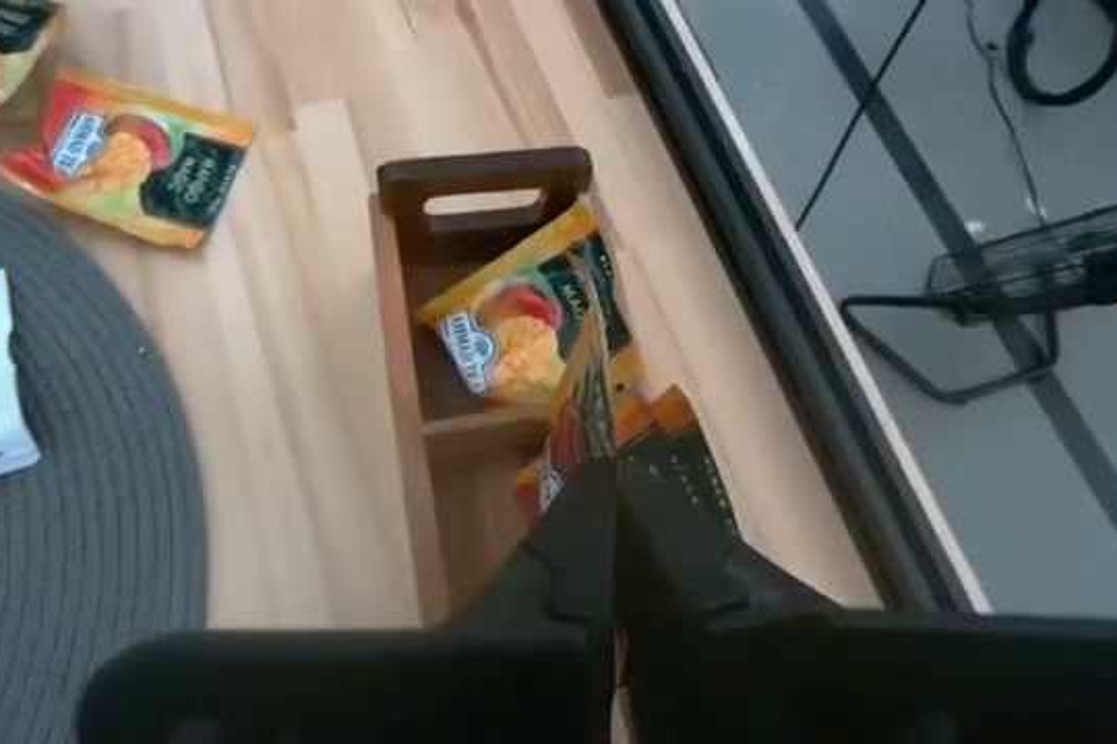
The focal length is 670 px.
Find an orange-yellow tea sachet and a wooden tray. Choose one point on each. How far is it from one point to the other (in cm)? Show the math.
Orange-yellow tea sachet: at (133, 162), depth: about 25.9 cm
Wooden tray: at (470, 443), depth: about 20.4 cm
Gap across the image: about 17.2 cm
Depth gap = 25.9 - 20.4 = 5.5 cm
Total distance = sqrt(gap across the image^2 + depth gap^2) = sqrt(17.2^2 + 5.5^2) = 18.1 cm
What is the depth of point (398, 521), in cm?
23.2
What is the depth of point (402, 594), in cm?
22.4
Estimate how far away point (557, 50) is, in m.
0.317
